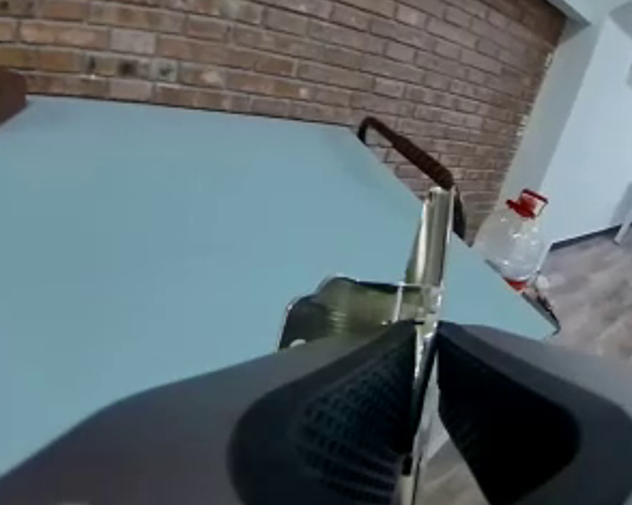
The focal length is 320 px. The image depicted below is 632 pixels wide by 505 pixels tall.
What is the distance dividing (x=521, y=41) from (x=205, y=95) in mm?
1147

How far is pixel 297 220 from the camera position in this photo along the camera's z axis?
515mm

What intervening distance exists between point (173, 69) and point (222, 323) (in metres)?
0.684

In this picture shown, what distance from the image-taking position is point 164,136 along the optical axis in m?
0.652

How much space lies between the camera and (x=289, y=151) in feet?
2.351

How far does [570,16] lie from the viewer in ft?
2.541

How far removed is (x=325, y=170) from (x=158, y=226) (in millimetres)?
349

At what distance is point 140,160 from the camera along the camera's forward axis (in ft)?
1.850

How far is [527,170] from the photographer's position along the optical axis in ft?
4.013

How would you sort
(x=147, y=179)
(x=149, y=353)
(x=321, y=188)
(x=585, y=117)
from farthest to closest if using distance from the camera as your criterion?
(x=585, y=117)
(x=321, y=188)
(x=147, y=179)
(x=149, y=353)

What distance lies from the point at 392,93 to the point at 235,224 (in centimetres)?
72.3

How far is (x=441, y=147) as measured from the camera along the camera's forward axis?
1.118 meters

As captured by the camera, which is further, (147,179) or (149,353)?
(147,179)

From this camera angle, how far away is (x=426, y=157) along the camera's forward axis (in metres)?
0.614

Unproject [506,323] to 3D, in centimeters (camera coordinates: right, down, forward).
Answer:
(23.8, 10.5, 38.2)

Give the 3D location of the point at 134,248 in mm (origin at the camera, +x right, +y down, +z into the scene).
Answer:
(-221, 3, 404)

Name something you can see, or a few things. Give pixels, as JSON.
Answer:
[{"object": "utensil", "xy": [424, 261]}, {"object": "table", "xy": [18, 239]}]

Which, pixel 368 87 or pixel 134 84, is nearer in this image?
pixel 134 84
